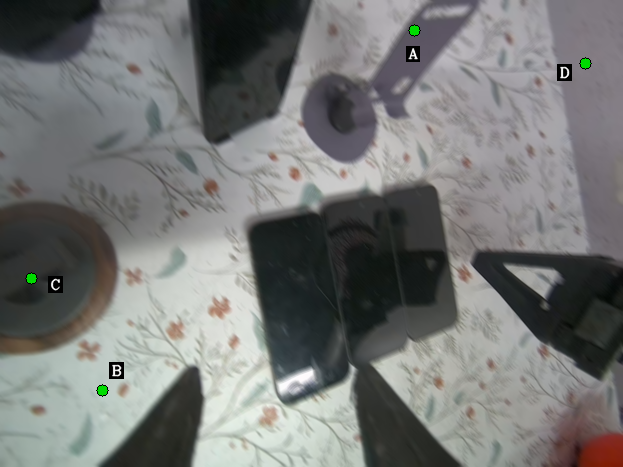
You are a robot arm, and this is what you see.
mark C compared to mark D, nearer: Mark C.
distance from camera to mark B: 169 mm.
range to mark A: 166 mm.
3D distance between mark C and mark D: 732 mm.
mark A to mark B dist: 303 mm.
